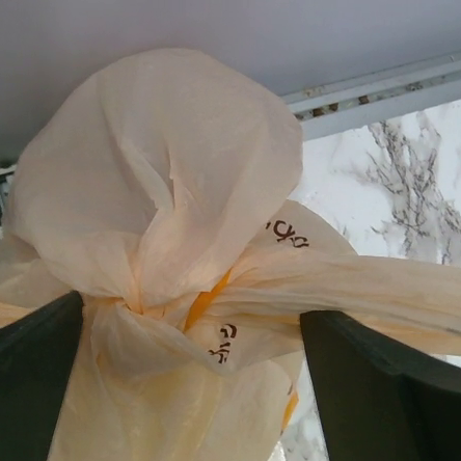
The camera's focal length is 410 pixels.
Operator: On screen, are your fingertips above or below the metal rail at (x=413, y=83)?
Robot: Below.
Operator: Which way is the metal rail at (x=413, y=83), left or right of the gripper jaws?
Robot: Right.
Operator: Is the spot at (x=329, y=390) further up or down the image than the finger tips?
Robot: Down.
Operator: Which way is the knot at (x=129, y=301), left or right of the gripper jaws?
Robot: Left.
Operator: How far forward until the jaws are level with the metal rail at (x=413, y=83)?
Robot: Around 28.8 centimeters.
